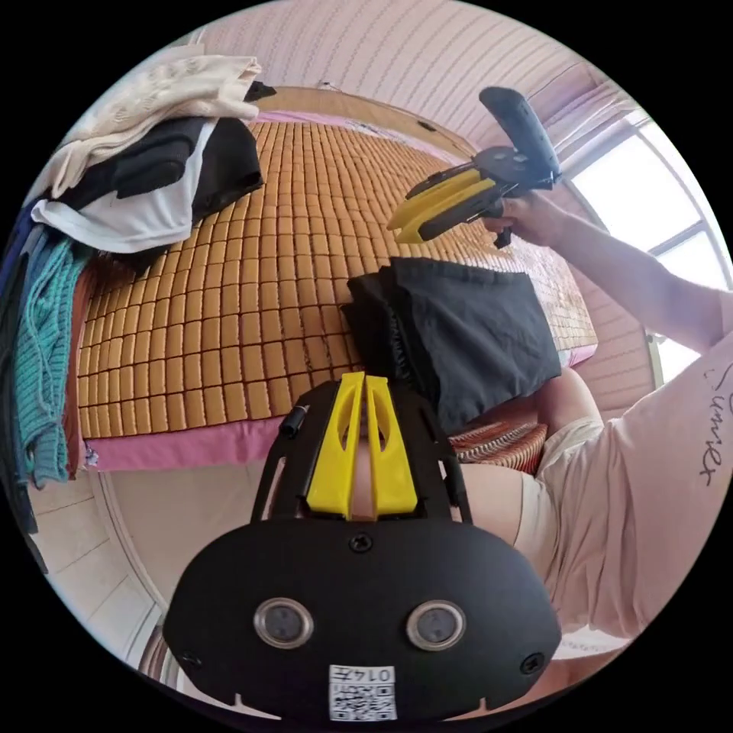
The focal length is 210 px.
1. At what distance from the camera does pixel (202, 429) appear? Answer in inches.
8.2 in
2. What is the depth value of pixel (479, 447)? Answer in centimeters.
46.3 cm
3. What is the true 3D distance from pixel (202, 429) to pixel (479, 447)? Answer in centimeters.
54.3 cm
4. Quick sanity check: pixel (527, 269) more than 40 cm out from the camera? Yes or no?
yes
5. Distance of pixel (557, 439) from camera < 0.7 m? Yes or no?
yes
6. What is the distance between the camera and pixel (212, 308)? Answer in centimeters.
23.6 cm
